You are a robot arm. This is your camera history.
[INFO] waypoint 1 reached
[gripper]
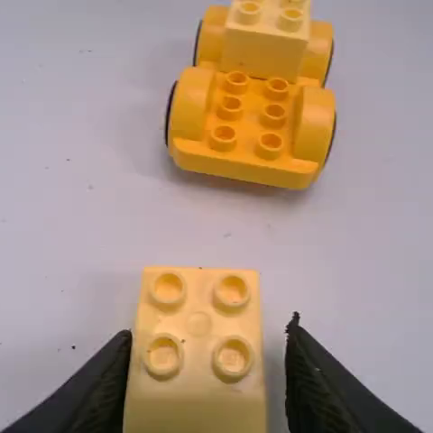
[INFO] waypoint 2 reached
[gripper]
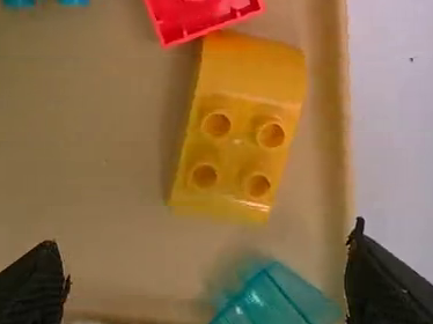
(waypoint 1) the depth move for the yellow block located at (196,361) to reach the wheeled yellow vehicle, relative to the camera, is farther
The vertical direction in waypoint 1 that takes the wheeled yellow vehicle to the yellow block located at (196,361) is down.
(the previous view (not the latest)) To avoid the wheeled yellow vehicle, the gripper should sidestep left.
